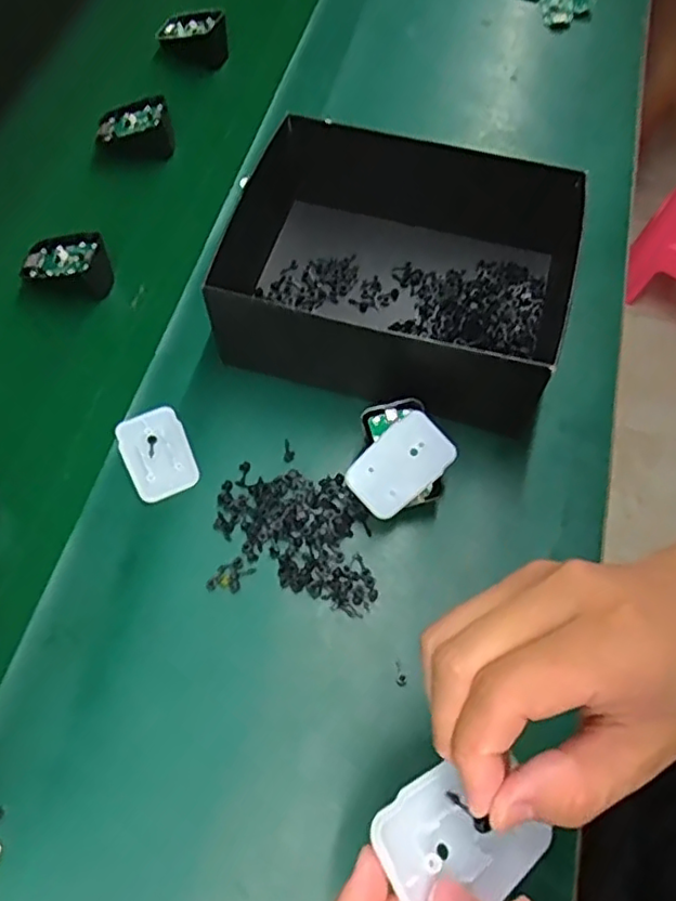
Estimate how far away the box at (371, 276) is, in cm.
49.9
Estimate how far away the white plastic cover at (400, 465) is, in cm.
43.6
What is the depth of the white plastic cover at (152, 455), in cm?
47.0
